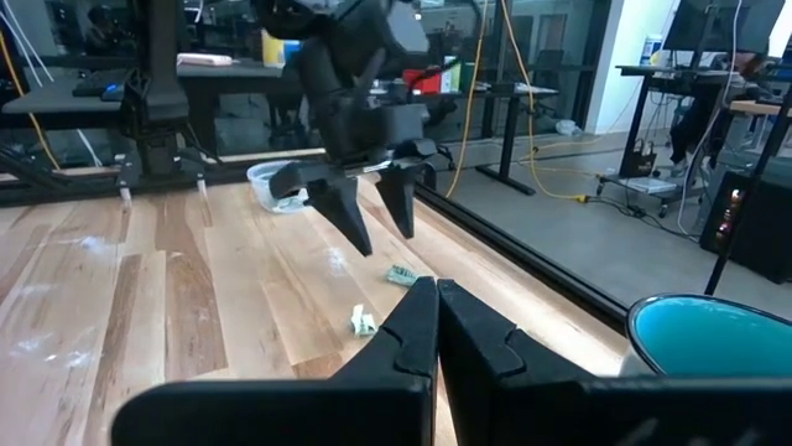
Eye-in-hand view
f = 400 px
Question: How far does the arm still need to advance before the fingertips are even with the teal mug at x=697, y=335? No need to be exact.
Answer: 4 inches

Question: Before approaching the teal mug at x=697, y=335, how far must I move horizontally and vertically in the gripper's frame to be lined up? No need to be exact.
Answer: right by 6 inches / down by 3 inches

